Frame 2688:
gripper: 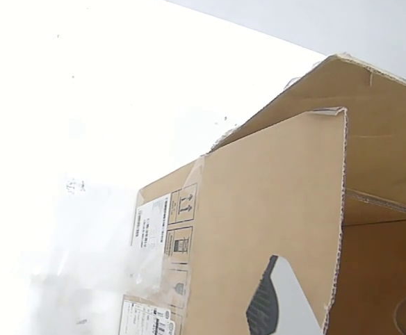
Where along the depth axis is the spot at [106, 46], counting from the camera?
Approx. 461 mm.
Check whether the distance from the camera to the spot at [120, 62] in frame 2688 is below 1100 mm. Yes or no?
Yes.
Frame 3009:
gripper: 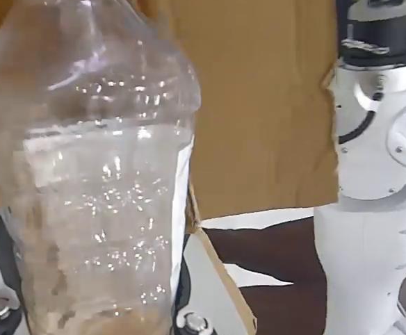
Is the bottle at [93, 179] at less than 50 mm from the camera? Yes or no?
No.
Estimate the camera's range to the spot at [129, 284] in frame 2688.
Approx. 392 mm.
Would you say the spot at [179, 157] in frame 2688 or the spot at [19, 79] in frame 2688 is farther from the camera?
The spot at [179, 157] in frame 2688.
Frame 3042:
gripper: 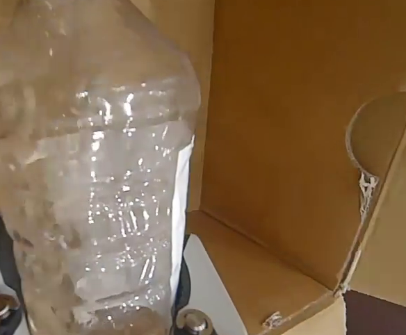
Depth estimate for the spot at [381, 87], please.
Approx. 224 mm.
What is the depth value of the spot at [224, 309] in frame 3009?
Approx. 100 mm.
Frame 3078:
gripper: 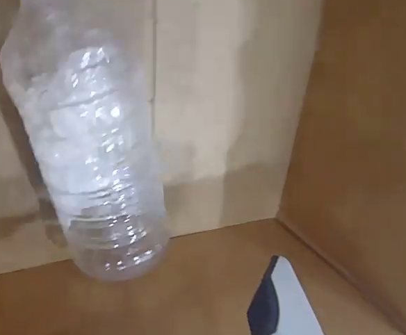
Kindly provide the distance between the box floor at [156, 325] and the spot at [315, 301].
Approx. 106 mm.
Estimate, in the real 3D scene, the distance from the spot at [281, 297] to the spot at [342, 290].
Approx. 155 mm.
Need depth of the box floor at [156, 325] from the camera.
Approx. 188 mm.
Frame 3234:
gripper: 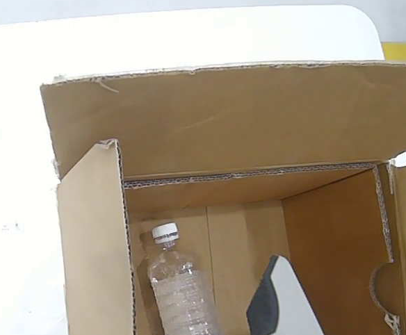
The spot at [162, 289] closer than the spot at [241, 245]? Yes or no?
Yes.
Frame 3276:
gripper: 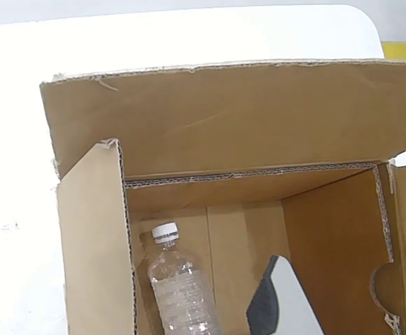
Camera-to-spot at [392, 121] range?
Approx. 292 mm.
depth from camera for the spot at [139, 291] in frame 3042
Approx. 93 mm.
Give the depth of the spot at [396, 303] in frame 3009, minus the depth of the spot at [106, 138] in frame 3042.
390 mm.
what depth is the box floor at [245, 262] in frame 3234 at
Approx. 463 mm.
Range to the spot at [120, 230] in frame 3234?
Approx. 166 mm.
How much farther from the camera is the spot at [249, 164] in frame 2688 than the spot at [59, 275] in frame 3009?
165 mm.
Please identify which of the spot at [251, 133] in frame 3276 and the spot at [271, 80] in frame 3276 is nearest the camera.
The spot at [271, 80] in frame 3276.
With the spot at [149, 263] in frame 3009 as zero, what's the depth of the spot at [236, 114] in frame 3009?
Approx. 204 mm.
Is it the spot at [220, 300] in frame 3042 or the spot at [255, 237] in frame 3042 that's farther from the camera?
The spot at [255, 237] in frame 3042.
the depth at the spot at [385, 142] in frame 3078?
Approx. 223 mm.
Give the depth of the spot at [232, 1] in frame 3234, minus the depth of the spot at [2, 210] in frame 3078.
1179 mm.
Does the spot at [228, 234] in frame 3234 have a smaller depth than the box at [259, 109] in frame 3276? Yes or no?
No.
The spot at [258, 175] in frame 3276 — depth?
Approx. 327 mm.
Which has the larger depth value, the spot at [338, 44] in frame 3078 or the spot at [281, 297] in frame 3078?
The spot at [338, 44] in frame 3078.
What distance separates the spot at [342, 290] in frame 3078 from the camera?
Approx. 242 mm.
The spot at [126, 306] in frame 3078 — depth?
Approx. 199 mm.
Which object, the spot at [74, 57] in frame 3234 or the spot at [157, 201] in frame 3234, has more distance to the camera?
The spot at [74, 57] in frame 3234.
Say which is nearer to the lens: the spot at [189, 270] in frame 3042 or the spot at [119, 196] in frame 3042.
The spot at [119, 196] in frame 3042.
